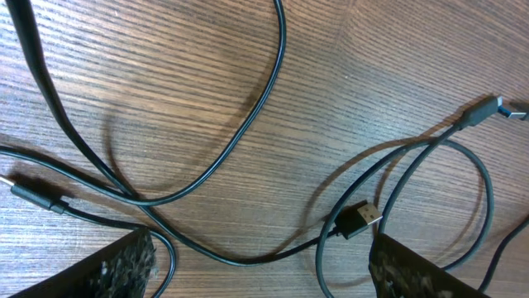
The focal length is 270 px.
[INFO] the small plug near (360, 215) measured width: 0.016 m.
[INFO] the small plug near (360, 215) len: 0.031 m.
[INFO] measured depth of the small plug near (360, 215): 0.172 m.
